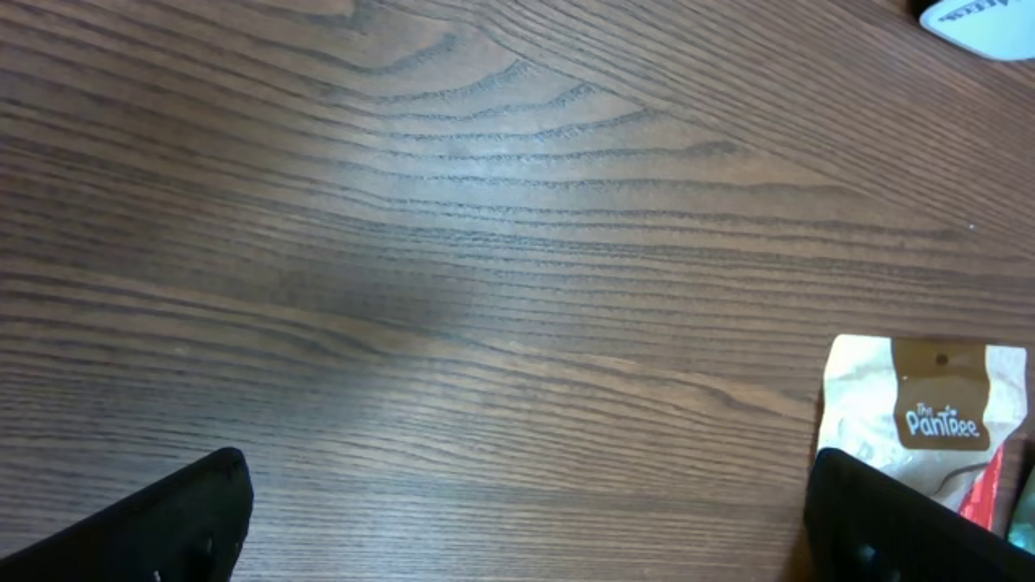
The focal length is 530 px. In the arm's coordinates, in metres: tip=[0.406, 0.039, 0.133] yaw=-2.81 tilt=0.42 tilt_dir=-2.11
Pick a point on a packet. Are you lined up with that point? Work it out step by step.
Packet: at (925, 396)
Spot straight below the gripper: (412, 309)
Error right in the image ~ 0.308 m
Error up in the image ~ -0.070 m
Image right, in the arm's axes = (cos(yaw), sin(yaw)) = (cos(-2.81), sin(-2.81)) = (-0.946, -0.326)
Image up, in the arm's axes = (-sin(yaw), cos(yaw)) = (0.326, -0.946)
Move = error right * image right + error up * image up = 0.308 * (-0.946, -0.326) + (-0.070) * (0.326, -0.946) = (-0.314, -0.034) m
Target = tip + move = (0.406, 0.039) + (-0.314, -0.034) = (0.092, 0.005) m
Length of the move = sqrt((-0.314)**2 + (-0.034)**2) = 0.316 m
Lined up (within 0.02 m)? 0.316 >= 0.02, so no
